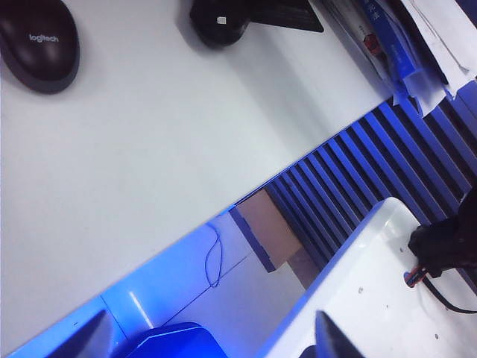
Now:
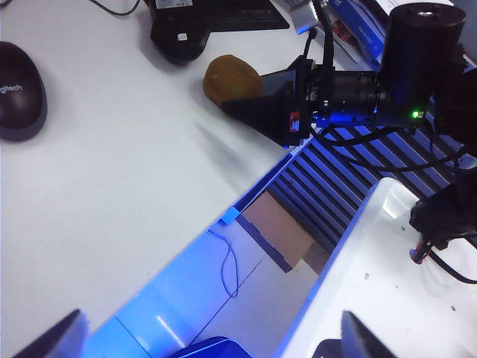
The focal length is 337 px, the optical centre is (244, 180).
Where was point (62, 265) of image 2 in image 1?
[71, 227]
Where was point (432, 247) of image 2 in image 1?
[426, 274]
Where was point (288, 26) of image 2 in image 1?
[322, 30]
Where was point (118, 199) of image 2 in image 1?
[134, 170]
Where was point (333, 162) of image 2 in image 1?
[336, 172]
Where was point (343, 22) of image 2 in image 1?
[377, 36]
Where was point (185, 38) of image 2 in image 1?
[224, 22]
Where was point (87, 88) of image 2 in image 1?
[120, 53]
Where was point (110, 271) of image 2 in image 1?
[117, 240]
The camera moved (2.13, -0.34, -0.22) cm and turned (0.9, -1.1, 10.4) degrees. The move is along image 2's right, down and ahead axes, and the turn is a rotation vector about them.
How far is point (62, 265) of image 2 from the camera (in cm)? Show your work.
Match in image 1: (71, 227)
Lens distortion: small
Corrected for the turn = (71, 227) rotated by (-0.9, 1.1, -10.4) degrees = (90, 262)
Shift in x = 90 - 62 = 28 px
Pixels from centre = 90 - 244 = -154 px
Depth = (focal length × move right - pixels from centre × move ahead) / shift = (337 × 2.13 - (-154) × (-0.22)) / 28 = (717.81 - 33.88) / 28 = 683.93 / 28 = 24.4 cm
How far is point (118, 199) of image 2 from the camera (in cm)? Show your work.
Match in image 1: (134, 170)
Lens distortion: small
Corrected for the turn = (134, 170) rotated by (-0.9, 1.1, -10.4) degrees = (142, 195)
Shift in x = 142 - 118 = 24 px
Pixels from centre = 142 - 244 = -102 px
Depth = (focal length × move right - pixels from centre × move ahead) / shift = (337 × 2.13 - (-102) × (-0.22)) / 24 = (717.81 - 22.44) / 24 = 695.37 / 24 = 29.0 cm
